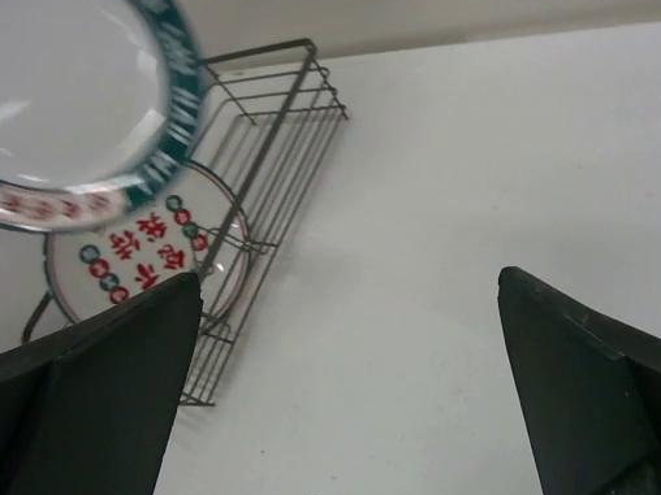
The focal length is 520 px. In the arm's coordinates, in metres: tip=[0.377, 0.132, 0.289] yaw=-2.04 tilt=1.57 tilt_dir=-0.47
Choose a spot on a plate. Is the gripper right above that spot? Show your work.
Plate: pixel (76, 87)
Spot straight below the gripper: (566, 472)
Error right in the image ~ -0.172 m
Error up in the image ~ 0.172 m
Image right, in the arm's axes = (cos(yaw), sin(yaw)) = (cos(-2.04), sin(-2.04)) = (-0.452, -0.892)
Image up, in the arm's axes = (-sin(yaw), cos(yaw)) = (0.892, -0.452)
Move = error right * image right + error up * image up = -0.172 * (-0.452, -0.892) + 0.172 * (0.892, -0.452) = (0.231, 0.076) m
Goal = tip + move = (0.377, 0.132) + (0.231, 0.076) = (0.608, 0.208) m
Length of the move = sqrt(0.231**2 + 0.076**2) = 0.243 m
Lined up (within 0.02 m)? 0.243 >= 0.02, so no
